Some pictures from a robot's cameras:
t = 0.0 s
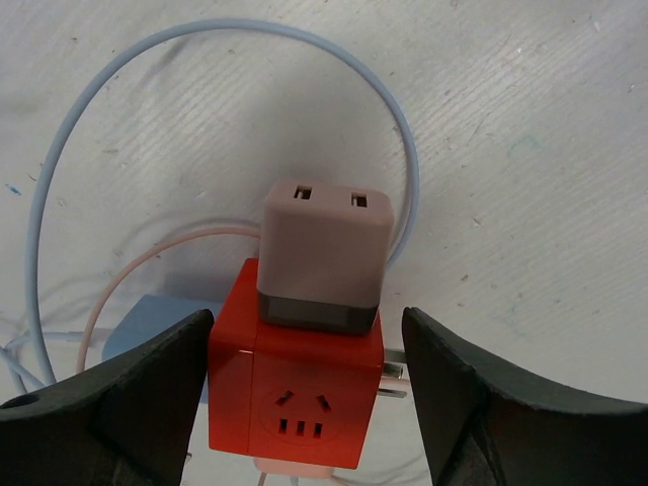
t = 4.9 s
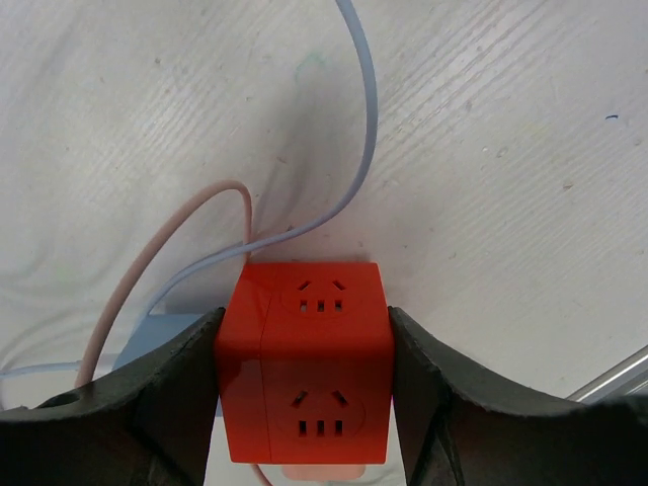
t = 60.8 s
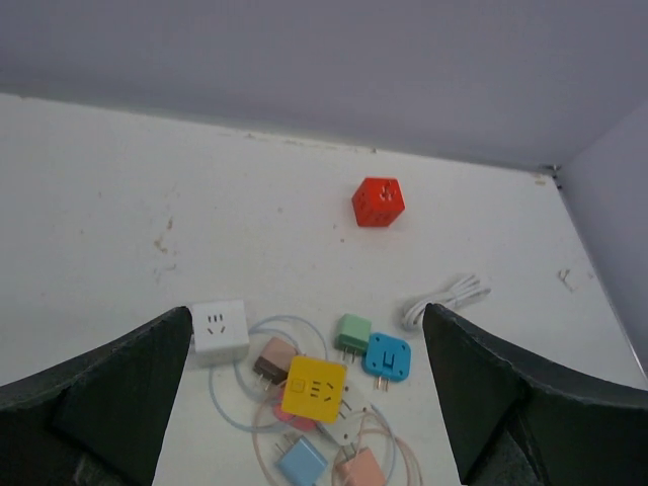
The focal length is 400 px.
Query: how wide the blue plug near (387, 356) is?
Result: 2.5 in.
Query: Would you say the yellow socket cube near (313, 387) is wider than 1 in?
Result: Yes.
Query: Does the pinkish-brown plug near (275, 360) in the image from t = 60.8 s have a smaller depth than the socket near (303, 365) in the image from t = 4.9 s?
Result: No.
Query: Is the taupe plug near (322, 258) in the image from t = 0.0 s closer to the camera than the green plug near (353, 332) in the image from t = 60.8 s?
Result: Yes.
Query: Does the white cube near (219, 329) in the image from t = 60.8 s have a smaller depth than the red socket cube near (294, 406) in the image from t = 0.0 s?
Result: No.
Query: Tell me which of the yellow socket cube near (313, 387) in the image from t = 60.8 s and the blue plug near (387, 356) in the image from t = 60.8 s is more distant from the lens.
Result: The blue plug.
